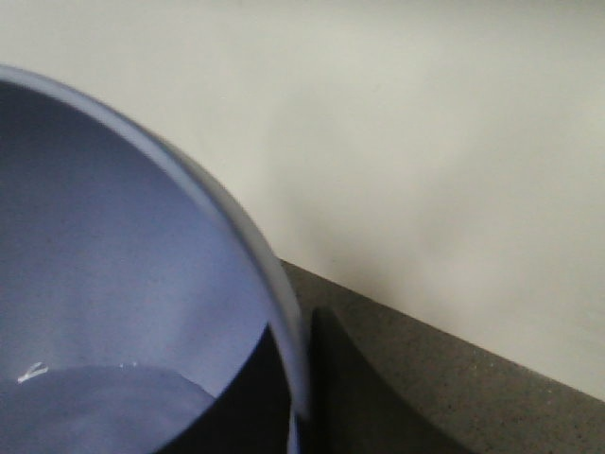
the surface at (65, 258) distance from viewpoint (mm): 149
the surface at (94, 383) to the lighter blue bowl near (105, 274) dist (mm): 37
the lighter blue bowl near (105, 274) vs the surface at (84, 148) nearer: surface at (84, 148)
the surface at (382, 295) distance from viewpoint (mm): 404
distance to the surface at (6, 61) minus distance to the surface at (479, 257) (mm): 182
